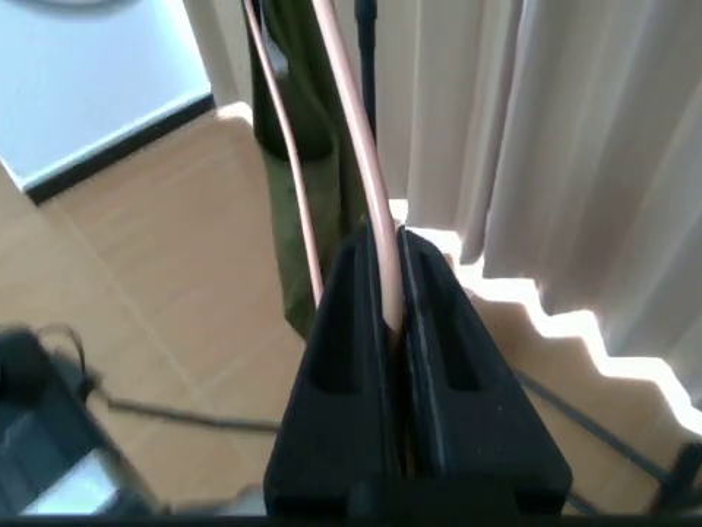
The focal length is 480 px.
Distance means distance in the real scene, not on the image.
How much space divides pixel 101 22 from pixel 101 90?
230 millimetres

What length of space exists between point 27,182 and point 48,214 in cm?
15.2

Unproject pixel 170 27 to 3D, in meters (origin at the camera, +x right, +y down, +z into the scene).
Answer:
(-0.673, -0.879, 1.767)

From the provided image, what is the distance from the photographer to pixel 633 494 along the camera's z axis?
957 mm

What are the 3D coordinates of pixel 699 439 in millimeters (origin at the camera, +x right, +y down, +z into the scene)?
(737, 373, 999)

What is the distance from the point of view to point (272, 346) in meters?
1.278

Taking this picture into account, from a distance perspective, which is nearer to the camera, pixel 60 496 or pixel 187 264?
pixel 60 496

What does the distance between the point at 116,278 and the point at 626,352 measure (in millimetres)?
1445

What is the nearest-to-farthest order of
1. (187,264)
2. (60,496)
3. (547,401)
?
(60,496), (547,401), (187,264)

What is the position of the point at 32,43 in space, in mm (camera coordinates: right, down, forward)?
(-1021, -707, 1517)

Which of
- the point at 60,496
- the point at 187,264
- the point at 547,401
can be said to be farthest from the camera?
the point at 187,264

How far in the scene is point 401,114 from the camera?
1171mm

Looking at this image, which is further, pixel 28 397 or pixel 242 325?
pixel 242 325

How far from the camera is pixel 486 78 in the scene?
930 mm

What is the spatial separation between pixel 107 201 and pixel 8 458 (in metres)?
1.462

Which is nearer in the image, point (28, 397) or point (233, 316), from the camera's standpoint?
point (28, 397)

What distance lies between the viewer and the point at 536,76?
33.17 inches

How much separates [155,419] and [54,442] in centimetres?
83.2

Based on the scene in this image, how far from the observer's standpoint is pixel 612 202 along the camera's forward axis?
928mm

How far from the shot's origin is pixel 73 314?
1.429 meters

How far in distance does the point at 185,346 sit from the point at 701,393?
1270mm

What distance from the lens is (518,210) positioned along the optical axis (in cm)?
110.0

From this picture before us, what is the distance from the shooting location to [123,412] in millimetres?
1211
